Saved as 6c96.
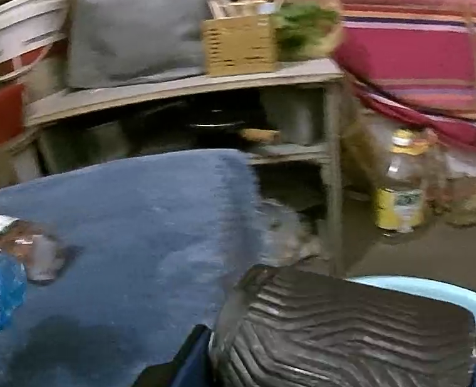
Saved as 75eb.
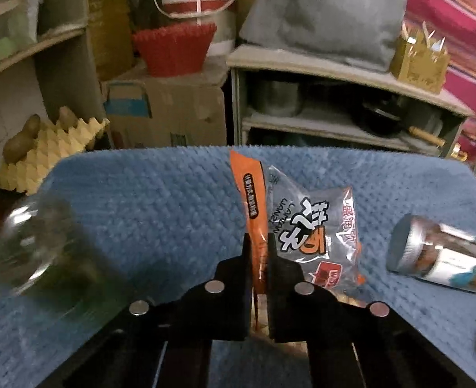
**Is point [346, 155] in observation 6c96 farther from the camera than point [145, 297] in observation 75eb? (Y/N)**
Y

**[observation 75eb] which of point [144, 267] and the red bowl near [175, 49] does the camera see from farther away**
the red bowl near [175, 49]

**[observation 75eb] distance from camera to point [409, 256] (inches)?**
~6.3 inches

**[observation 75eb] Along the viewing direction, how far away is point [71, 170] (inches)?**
~11.4 inches

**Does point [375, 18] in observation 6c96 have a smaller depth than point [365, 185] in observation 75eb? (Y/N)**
N

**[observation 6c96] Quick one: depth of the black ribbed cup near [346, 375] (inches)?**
~3.4 inches

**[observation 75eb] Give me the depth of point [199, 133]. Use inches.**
~22.0 inches

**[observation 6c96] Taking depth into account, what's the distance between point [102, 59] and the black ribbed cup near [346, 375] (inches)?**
~42.0 inches

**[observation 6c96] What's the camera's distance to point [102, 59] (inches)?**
~38.6 inches

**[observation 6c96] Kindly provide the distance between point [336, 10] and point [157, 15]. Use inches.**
~18.0 inches

